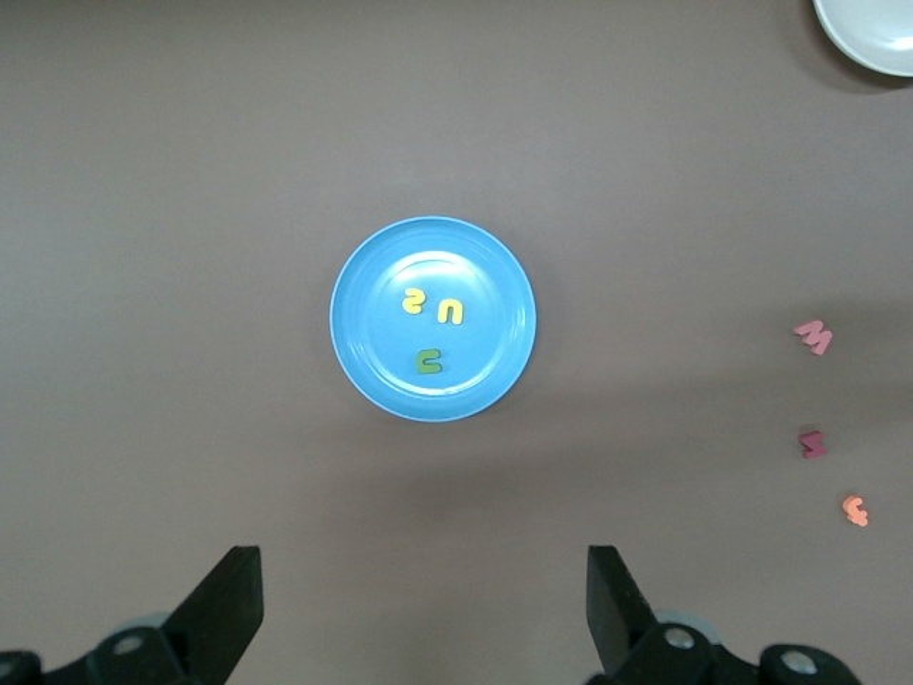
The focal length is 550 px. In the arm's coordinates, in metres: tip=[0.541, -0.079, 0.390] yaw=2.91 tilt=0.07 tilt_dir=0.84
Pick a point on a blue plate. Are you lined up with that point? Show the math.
Blue plate: pixel (371, 366)
Going straight down, the gripper lands at: (464, 353)
Error right in the picture ≈ -0.092 m
Error up in the picture ≈ -0.011 m
Picture right, in the arm's axes = (cos(yaw), sin(yaw)) = (cos(2.91), sin(2.91)) = (-0.973, 0.230)
Picture up, in the arm's axes = (-sin(yaw), cos(yaw)) = (-0.230, -0.973)
Move = error right × picture right + error up × picture up = -0.092 × (-0.973, 0.230) + (-0.011) × (-0.230, -0.973) = (0.092, -0.010) m
New position = tip + move = (0.541, -0.079) + (0.092, -0.010) = (0.633, -0.089) m
Length of the move = √(0.092² + (-0.010)²) = 0.093 m
Lined up (within 0.02 m)? 0.093 ≥ 0.02, so no
